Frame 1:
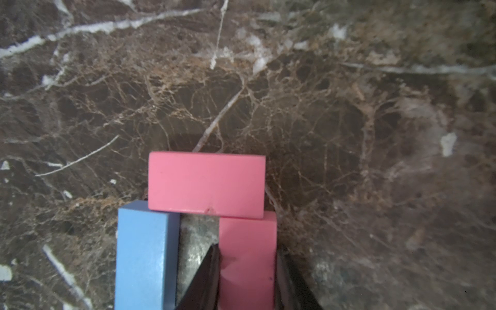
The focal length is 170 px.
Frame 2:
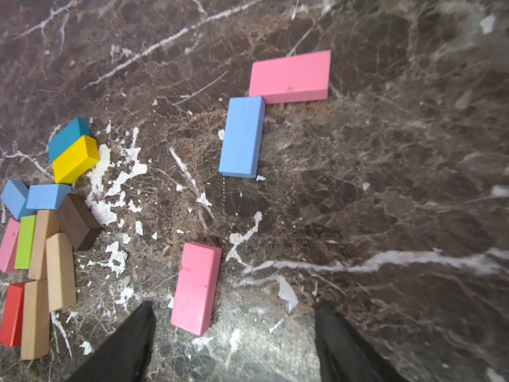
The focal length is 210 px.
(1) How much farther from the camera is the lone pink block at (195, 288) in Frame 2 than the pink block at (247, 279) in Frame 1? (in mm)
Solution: 83
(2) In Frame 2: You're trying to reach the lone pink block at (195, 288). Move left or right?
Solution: left
